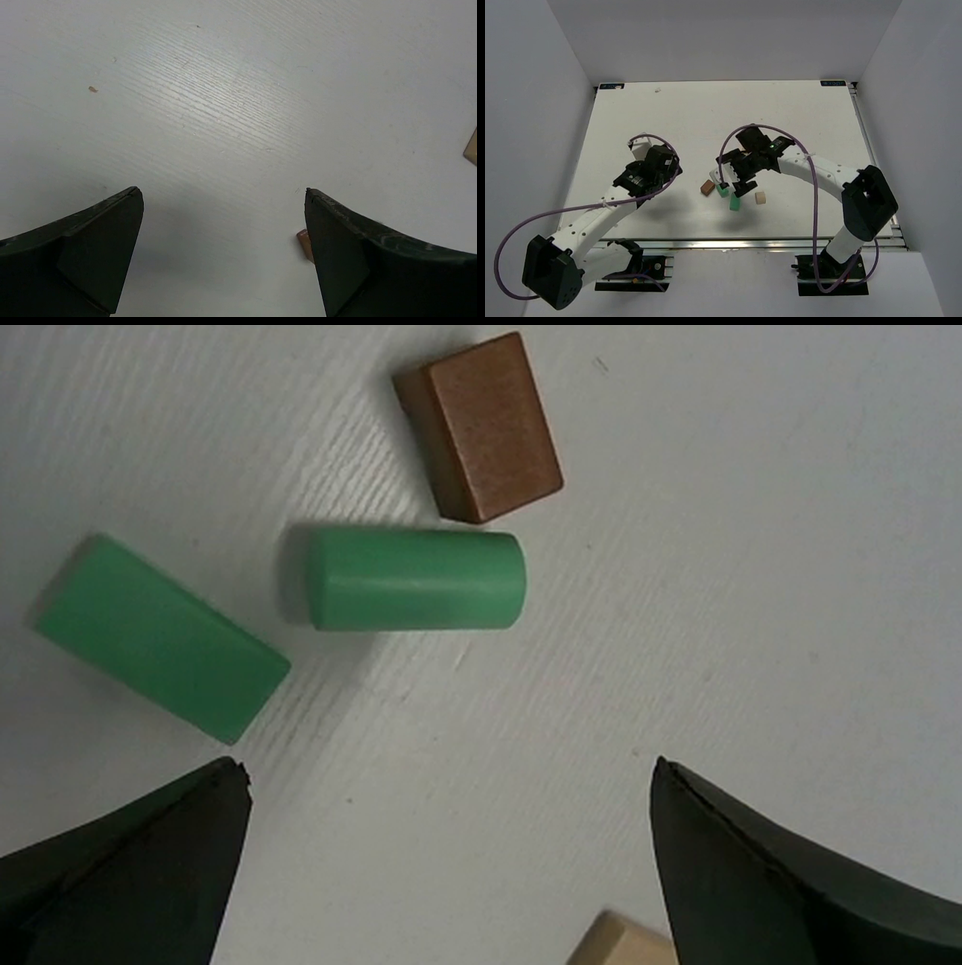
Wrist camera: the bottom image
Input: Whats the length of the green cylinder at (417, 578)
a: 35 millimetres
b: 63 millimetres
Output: b: 63 millimetres
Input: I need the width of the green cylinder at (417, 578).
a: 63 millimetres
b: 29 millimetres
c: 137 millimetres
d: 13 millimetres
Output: b: 29 millimetres
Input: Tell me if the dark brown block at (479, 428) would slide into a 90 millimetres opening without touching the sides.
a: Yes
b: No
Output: a: Yes
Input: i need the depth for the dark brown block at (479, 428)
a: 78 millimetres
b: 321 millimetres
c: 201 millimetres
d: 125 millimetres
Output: c: 201 millimetres
